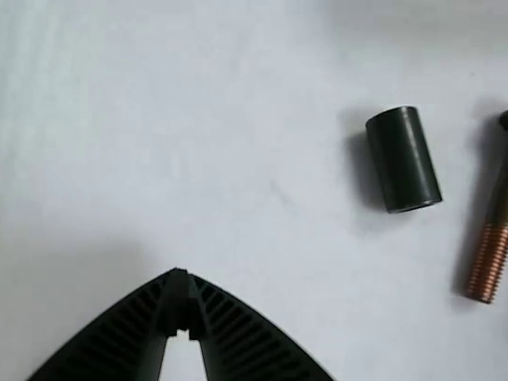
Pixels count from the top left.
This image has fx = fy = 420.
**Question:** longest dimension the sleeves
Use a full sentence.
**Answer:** Tip to tip, the sleeves measure about 3.5 cm.

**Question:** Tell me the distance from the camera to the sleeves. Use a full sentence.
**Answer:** The image puts the sleeves at a depth of 14.4 cm.

